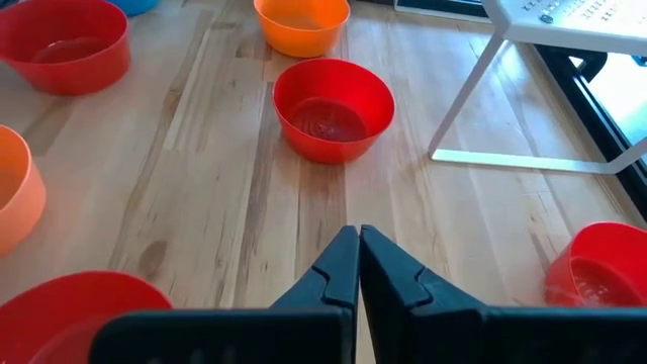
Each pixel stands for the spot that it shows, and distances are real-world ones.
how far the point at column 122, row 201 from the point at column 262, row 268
0.132 m
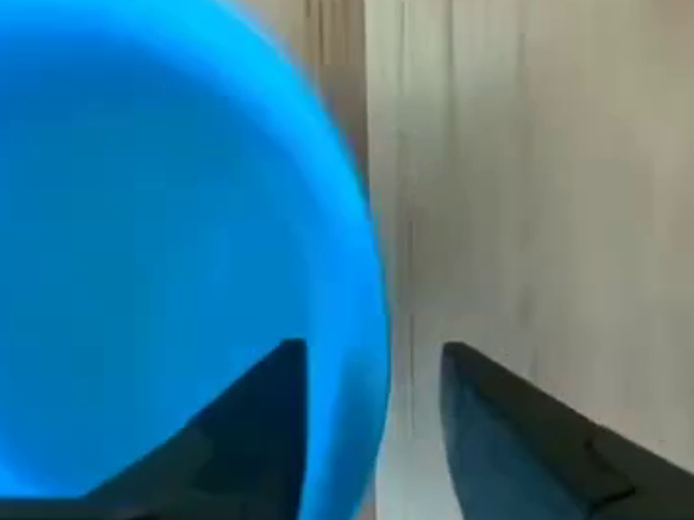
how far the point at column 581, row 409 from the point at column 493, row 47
0.078 m
